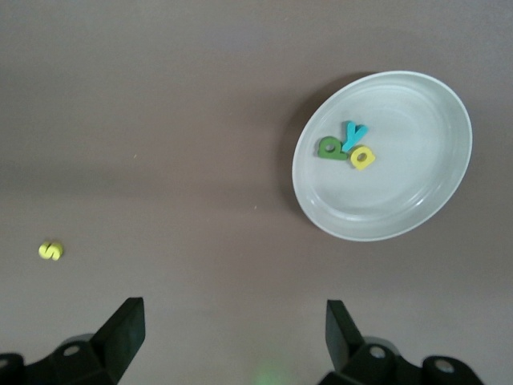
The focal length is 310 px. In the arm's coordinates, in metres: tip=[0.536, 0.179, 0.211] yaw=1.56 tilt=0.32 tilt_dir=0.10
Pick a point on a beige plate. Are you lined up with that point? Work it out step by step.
Beige plate: at (425, 193)
Where the gripper would land: (239, 166)
Gap right in the picture ≈ 0.225 m
Gap up in the picture ≈ -0.039 m
Picture right, in the arm's axes = (cos(yaw), sin(yaw)) = (cos(1.56), sin(1.56)) = (0.011, 1.000)
Picture up, in the arm's axes = (-sin(yaw), cos(yaw)) = (-1.000, 0.011)
Move = gap right · picture right + gap up · picture up = 0.225 · (0.011, 1.000) + (-0.039) · (-1.000, 0.011) = (0.041, 0.225) m
New position = tip + move = (0.536, 0.179) + (0.041, 0.225) = (0.577, 0.404) m
Length of the move = √(0.041² + 0.225²) = 0.229 m
Lined up (within 0.02 m)? 0.229 ≥ 0.02, so no
